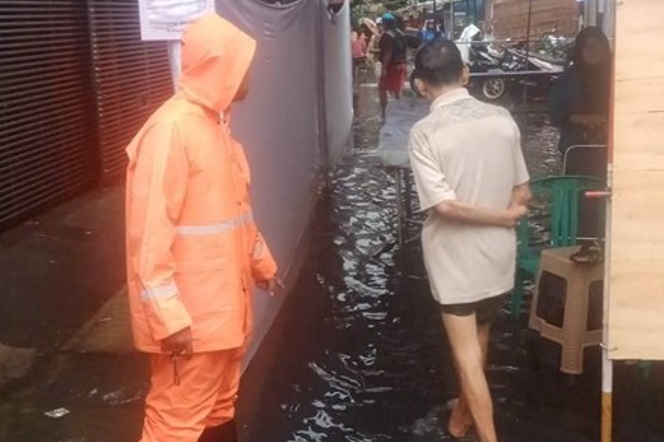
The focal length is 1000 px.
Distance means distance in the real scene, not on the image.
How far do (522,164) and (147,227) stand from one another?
1650mm

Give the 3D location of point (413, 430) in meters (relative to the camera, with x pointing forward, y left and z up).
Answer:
(4.58, -0.37, -0.96)

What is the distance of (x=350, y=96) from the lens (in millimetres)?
16181

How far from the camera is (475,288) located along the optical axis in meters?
3.95

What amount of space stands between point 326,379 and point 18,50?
5136 mm

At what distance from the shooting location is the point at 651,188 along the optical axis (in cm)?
370

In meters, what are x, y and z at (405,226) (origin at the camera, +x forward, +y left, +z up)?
(8.47, -0.62, -0.05)

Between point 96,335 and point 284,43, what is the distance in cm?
230

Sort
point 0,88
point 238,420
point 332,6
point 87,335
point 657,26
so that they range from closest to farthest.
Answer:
point 657,26, point 238,420, point 87,335, point 0,88, point 332,6

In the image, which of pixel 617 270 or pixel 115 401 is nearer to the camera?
pixel 617 270

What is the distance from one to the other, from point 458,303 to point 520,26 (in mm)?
29115

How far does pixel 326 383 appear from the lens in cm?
522

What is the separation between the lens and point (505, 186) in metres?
3.95

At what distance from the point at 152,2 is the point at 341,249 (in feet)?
14.5

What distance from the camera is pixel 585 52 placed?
7184 millimetres

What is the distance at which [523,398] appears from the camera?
491 cm

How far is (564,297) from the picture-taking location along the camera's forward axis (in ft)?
17.1

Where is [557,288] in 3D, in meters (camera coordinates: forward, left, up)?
(5.28, -1.18, -0.36)

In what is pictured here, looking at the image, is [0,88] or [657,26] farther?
[0,88]

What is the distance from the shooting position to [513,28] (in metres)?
32.2

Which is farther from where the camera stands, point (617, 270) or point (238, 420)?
point (238, 420)

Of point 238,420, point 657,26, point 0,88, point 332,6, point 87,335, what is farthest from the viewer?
point 332,6

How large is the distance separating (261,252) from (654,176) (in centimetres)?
147
